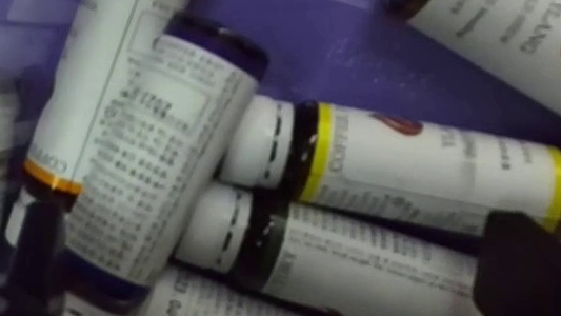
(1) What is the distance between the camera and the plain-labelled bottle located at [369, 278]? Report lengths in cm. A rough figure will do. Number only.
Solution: 18
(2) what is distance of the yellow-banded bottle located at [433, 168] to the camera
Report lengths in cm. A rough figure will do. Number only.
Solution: 18
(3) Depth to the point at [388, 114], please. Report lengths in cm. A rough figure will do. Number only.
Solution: 20
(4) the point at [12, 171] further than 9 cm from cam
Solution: yes
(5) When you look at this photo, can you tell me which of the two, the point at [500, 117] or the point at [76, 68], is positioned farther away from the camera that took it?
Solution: point at [500, 117]
